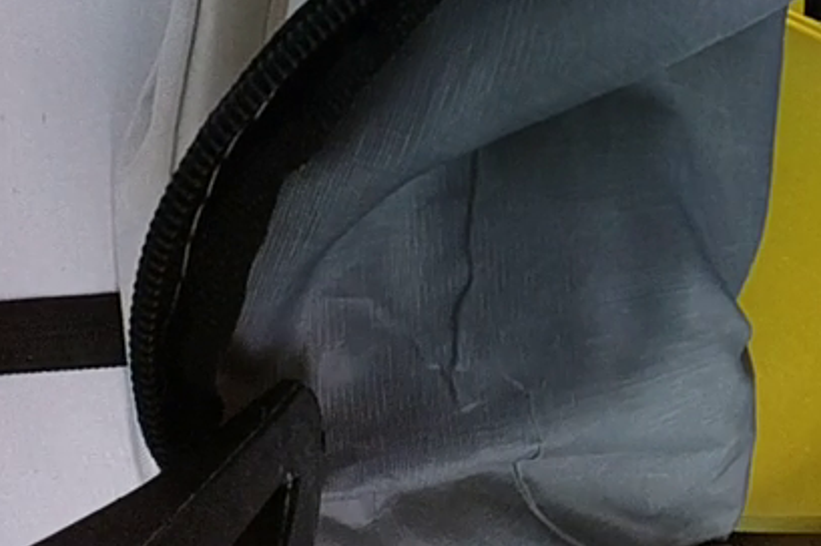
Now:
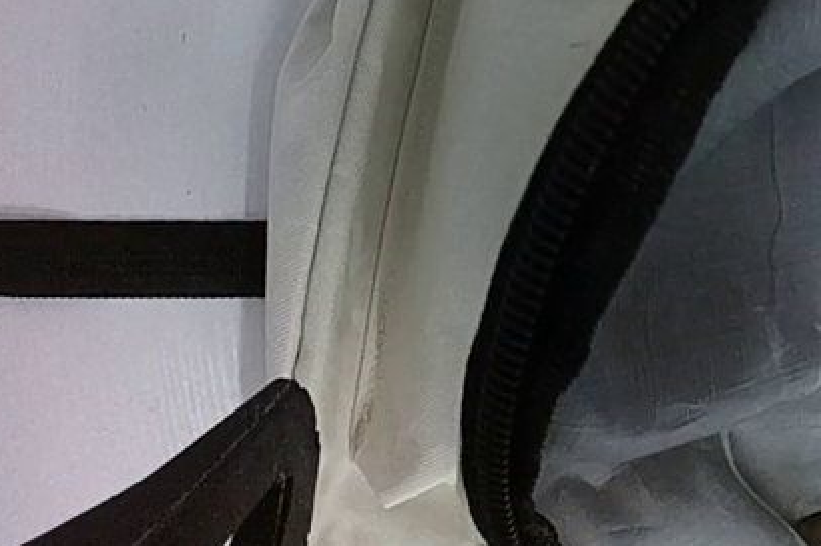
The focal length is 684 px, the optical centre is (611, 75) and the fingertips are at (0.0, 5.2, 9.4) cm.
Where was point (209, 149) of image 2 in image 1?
[77, 225]
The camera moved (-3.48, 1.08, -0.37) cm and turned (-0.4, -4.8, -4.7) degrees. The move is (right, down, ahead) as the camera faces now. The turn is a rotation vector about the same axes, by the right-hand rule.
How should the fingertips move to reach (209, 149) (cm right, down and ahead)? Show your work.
In image 1: (77, 225)
Lens distortion: too large to triangulate
Estimated depth ≈ 19.2 cm
Right of the camera ≈ -12.8 cm
Down from the camera ≈ 2.4 cm
From the fingertips = (right, down, depth) - fingertips = (-12.8, 2.4, 19.2) - (0.0, 5.2, 9.4) = (-12.8, -2.8, 9.8) cm
Between the fingers? no
